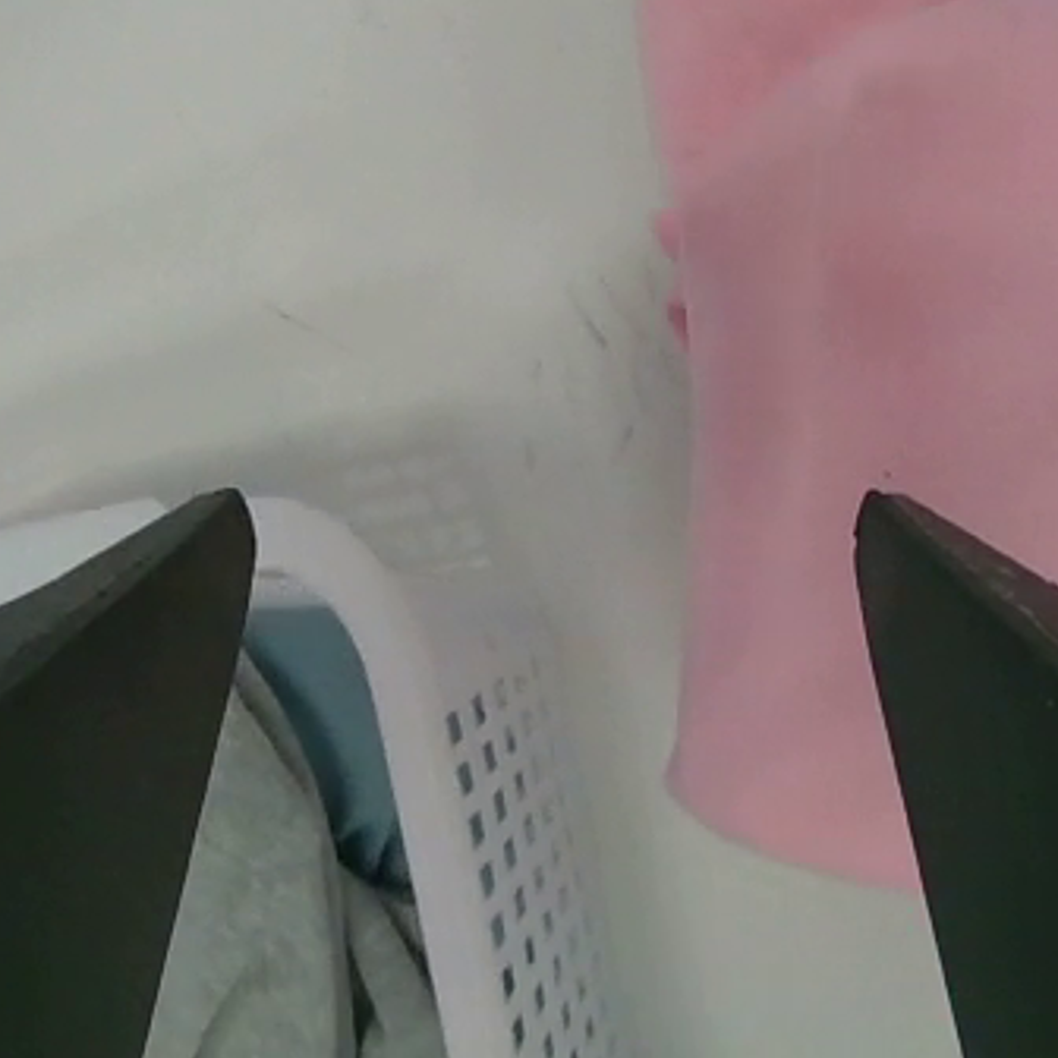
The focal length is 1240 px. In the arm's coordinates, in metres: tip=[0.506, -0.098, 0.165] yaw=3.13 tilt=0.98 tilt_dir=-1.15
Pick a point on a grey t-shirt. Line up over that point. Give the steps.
Grey t-shirt: at (278, 943)
Where the gripper would land: (906, 438)
Gap right in the image ~ -0.121 m
Gap up in the image ~ -0.116 m
Image right, in the arm's axes = (cos(yaw), sin(yaw)) = (cos(3.13), sin(3.13)) = (-1.000, 0.012)
Image up, in the arm's axes = (-sin(yaw), cos(yaw)) = (-0.012, -1.000)
Move = gap right * image right + gap up * image up = -0.121 * (-1.000, 0.012) + (-0.116) * (-0.012, -1.000) = (0.122, 0.115) m
New position = tip + move = (0.506, -0.098) + (0.122, 0.115) = (0.628, 0.017) m
Distance to move = sqrt(0.122**2 + 0.115**2) = 0.168 m
Lined up to begin with (within 0.02 m)? 0.168 >= 0.02, so no
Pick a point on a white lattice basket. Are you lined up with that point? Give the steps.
White lattice basket: at (492, 864)
Where the gripper would land: (906, 438)
Gap right in the image ~ -0.061 m
Gap up in the image ~ -0.084 m
Image right, in the arm's axes = (cos(yaw), sin(yaw)) = (cos(3.13), sin(3.13)) = (-1.000, 0.012)
Image up, in the arm's axes = (-sin(yaw), cos(yaw)) = (-0.012, -1.000)
Move = gap right * image right + gap up * image up = -0.061 * (-1.000, 0.012) + (-0.084) * (-0.012, -1.000) = (0.062, 0.083) m
New position = tip + move = (0.506, -0.098) + (0.062, 0.083) = (0.568, -0.015) m
Distance to move = sqrt(0.062**2 + 0.083**2) = 0.104 m
Lined up (within 0.02 m)? 0.104 >= 0.02, so no
